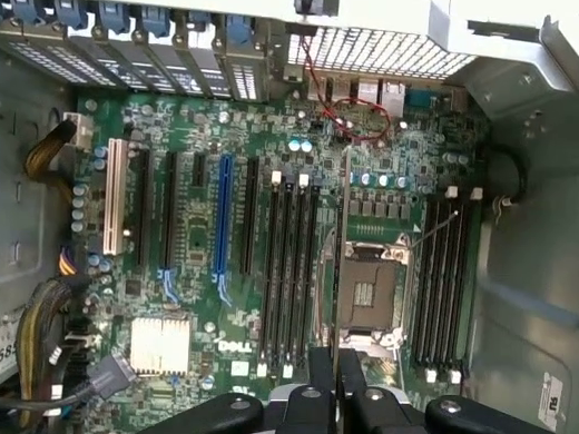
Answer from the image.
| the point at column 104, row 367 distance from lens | 29.9 centimetres |
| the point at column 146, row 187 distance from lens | 33.5 centimetres |
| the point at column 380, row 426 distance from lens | 8.9 centimetres |
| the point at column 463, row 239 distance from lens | 35.3 centimetres |
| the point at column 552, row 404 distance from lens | 25.0 centimetres |
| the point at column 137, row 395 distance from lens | 34.4 centimetres |
